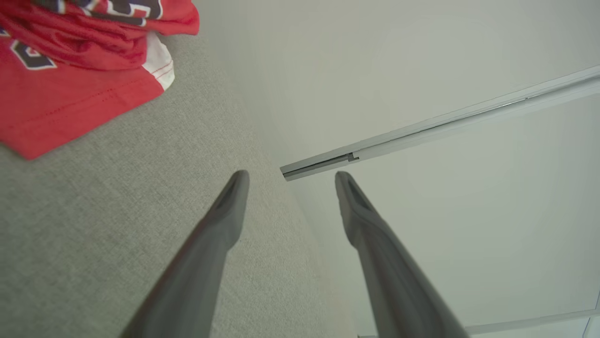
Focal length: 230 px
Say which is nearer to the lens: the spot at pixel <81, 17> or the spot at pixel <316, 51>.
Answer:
spot at pixel <81, 17>
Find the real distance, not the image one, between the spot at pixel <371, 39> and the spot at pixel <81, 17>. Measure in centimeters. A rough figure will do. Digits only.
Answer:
61
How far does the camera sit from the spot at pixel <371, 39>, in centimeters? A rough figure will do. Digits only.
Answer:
59
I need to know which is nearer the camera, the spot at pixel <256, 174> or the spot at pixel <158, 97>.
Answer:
spot at pixel <158, 97>
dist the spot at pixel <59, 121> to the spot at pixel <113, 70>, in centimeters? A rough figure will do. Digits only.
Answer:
6
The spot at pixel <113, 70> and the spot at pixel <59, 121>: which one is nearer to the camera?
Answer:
spot at pixel <59, 121>
